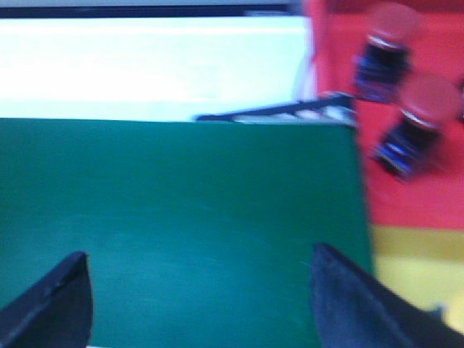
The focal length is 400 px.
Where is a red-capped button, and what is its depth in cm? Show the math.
Location: (393, 21)
Opposite edges: (369, 12), (414, 32)
Apparent size = sqrt((414 - 369)^2 + (32 - 12)^2) = 49 px
True size: about 3.5 cm
Depth = focal length * true size / apparent size = 400 * 3.5 / 49 = 28.6 cm
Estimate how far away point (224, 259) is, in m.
0.23
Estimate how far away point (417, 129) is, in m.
0.27
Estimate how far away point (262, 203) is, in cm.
24.8
